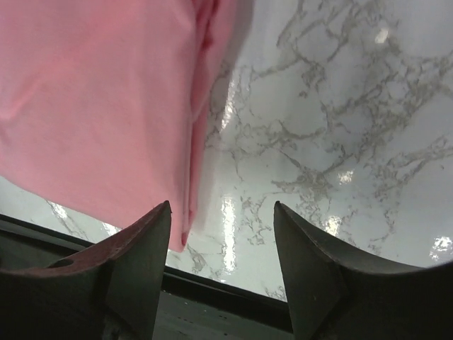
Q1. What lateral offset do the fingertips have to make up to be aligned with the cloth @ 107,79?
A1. Left 62 millimetres.

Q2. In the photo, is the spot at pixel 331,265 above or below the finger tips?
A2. Below.

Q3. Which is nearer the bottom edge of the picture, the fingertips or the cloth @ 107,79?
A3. The fingertips.

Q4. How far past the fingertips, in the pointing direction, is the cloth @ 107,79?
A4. Approximately 55 millimetres.

